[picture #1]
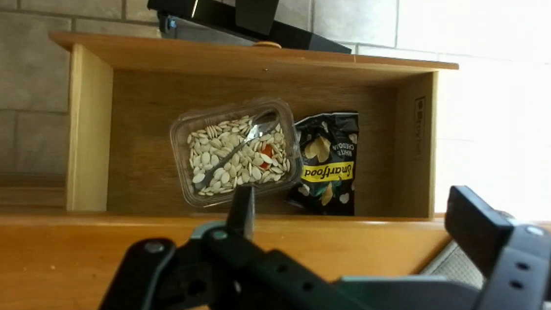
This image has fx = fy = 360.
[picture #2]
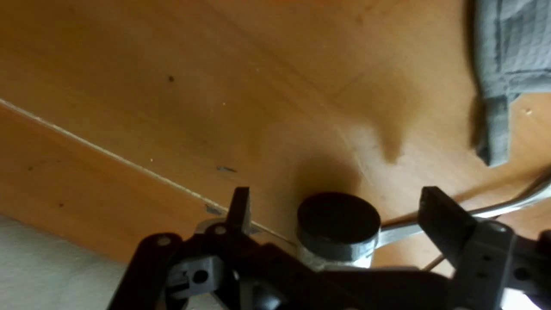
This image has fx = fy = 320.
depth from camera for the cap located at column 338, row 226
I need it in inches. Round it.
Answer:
7
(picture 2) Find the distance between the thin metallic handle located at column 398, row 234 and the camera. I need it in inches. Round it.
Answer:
8
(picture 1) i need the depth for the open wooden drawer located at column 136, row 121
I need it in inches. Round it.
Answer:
23
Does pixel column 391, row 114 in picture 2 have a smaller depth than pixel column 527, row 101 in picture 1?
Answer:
yes
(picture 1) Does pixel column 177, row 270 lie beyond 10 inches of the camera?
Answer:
no
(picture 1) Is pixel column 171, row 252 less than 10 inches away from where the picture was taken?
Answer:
yes
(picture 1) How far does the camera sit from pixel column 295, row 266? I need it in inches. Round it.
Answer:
4
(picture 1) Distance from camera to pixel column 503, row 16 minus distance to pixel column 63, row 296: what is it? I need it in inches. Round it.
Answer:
39
